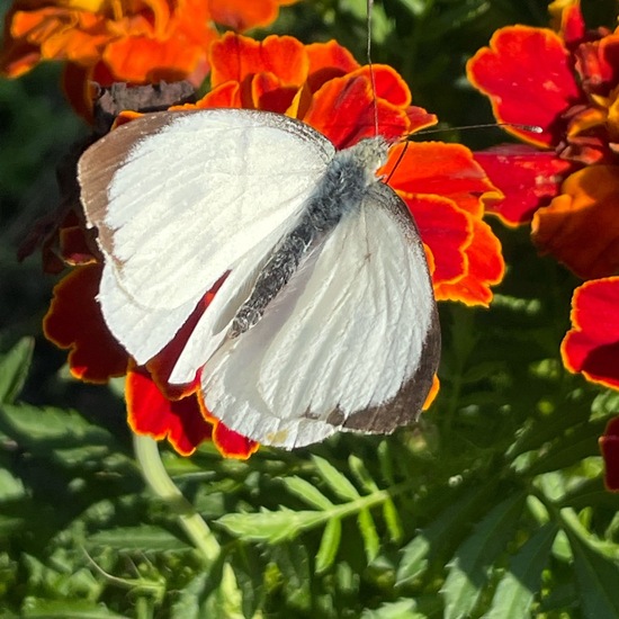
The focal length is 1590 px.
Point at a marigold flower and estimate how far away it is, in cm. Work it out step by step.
Location: (346, 124)
Opposite edges: (129, 391), (416, 107)
Size in the image = √((416 − 129)² + (391 − 107)²) = 404 px
Real size ≈ 4.8 cm
Distance = focal length × real size ÷ size in the image = 1590 × 4.8 ÷ 404 = 18.9 cm
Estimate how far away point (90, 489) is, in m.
0.227
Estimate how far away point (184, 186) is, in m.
0.179
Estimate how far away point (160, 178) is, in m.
0.177
